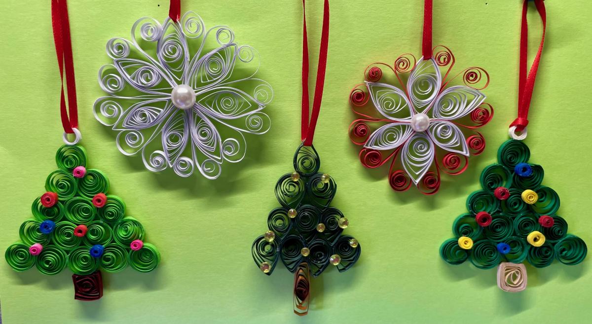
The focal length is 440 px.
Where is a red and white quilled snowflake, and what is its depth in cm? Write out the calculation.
Position in the image: (420, 119)
Edges: (360, 153), (488, 79)
Span in the image = √((488 - 360)² + (153 - 79)²) = 148 px
Real span ≈ 6.4 cm
Depth = focal length × real span / span in the image = 440 × 6.4 / 148 = 19.0 cm
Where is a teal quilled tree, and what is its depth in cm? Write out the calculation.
Position in the image: (305, 228)
Edges: (302, 314), (308, 146)
Span in the image = √((308 - 302)² + (314 - 146)²) = 168 px
Real span ≈ 7.2 cm
Depth = focal length × real span / span in the image = 440 × 7.2 / 168 = 18.9 cm
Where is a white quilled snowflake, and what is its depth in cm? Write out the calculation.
Position in the image: (183, 95)
Edges: (103, 67), (268, 125)
Span in the image = √((268 - 103)² + (125 - 67)²) = 175 px
Real span ≈ 7.3 cm
Depth = focal length × real span / span in the image = 440 × 7.3 / 175 = 18.4 cm
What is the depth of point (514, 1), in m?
0.192
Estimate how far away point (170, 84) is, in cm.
18.1
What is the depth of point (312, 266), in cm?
19.1
